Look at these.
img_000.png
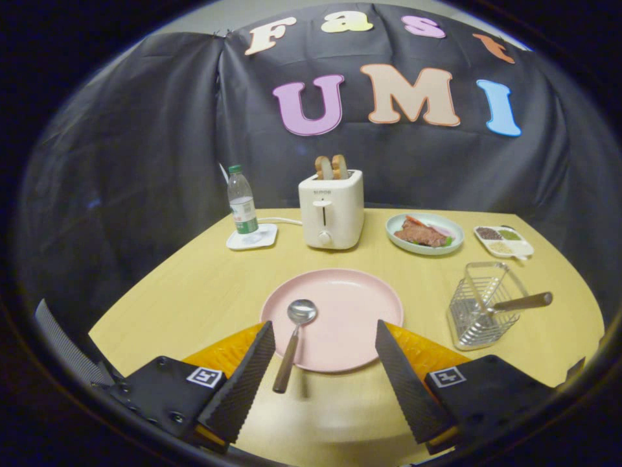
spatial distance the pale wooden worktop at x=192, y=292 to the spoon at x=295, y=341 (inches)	10.9
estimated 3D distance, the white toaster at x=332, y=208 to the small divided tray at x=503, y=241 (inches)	18.2
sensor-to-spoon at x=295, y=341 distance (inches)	9.2
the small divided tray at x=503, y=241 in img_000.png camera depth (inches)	15.1
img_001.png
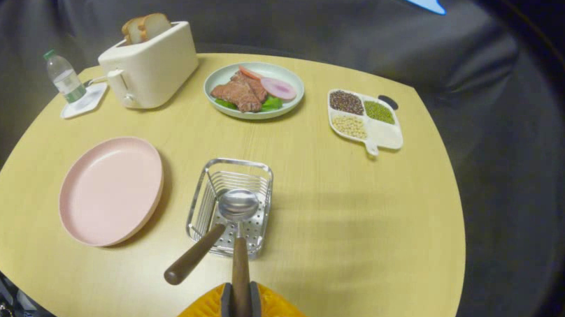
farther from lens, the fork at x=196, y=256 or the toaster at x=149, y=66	toaster
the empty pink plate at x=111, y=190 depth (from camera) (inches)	11.9
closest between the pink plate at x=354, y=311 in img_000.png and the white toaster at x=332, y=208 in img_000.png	pink plate
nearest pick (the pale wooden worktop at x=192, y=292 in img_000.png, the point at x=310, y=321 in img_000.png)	point at x=310, y=321 in img_000.png
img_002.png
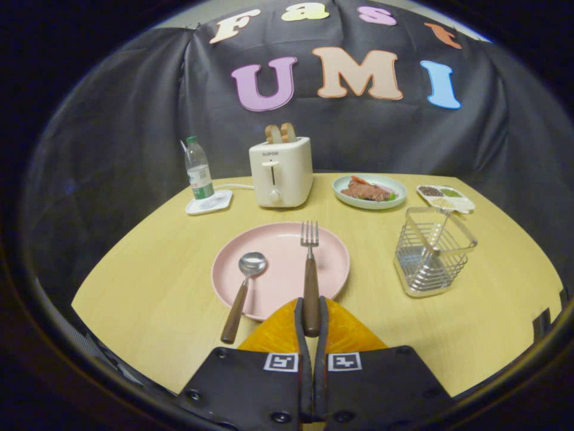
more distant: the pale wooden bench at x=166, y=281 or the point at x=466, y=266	pale wooden bench at x=166, y=281
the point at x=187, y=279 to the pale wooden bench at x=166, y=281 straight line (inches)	1.9
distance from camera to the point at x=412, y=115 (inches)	22.7
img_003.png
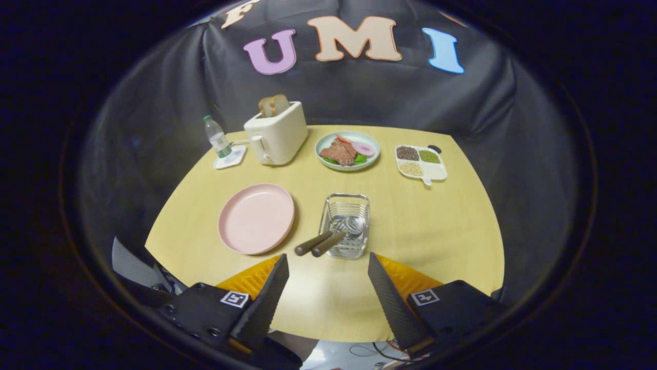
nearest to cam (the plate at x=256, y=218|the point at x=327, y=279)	point at x=327, y=279
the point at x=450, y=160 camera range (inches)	19.1
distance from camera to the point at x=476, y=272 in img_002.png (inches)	7.9
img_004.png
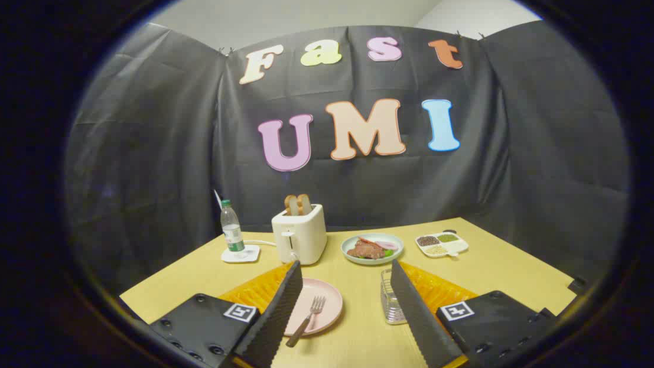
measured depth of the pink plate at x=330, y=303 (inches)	13.6
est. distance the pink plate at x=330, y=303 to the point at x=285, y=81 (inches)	43.4
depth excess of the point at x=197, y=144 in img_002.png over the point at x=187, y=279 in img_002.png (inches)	7.0
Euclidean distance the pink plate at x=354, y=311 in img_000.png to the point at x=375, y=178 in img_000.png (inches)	25.0
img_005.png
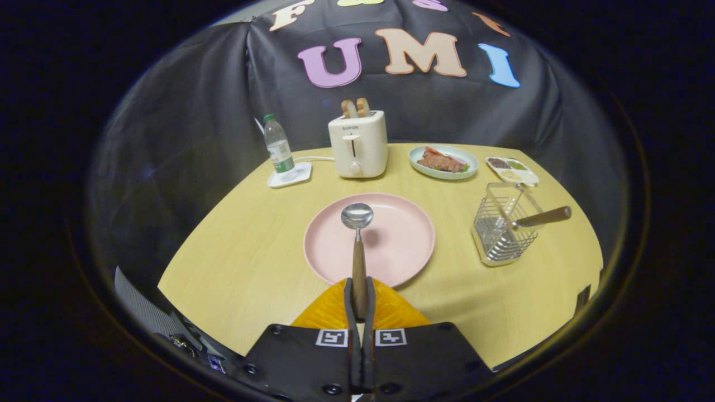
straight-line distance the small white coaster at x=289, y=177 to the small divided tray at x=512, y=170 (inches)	27.5
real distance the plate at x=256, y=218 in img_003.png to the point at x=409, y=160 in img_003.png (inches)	18.6
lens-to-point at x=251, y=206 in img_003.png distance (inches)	16.2
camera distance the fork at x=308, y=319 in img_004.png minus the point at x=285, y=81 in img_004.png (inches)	-23.6
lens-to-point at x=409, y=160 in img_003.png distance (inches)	18.5
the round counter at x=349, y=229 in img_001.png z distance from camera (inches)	12.4
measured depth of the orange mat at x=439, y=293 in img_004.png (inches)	3.1
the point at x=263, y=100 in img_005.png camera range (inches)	25.8
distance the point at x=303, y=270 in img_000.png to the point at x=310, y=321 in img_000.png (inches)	6.1
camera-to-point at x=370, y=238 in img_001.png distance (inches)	12.2
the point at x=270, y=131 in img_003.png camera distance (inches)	16.2
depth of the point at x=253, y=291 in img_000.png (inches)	15.0
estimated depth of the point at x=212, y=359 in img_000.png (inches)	3.3
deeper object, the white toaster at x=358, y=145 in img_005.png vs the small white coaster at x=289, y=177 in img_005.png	small white coaster
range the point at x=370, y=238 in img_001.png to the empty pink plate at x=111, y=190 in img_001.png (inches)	16.9
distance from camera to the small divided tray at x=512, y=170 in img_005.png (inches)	16.0
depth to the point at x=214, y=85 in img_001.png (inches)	18.6
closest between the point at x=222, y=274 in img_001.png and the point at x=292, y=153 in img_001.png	point at x=222, y=274 in img_001.png
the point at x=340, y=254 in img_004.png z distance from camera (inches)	23.8
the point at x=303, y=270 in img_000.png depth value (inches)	17.2
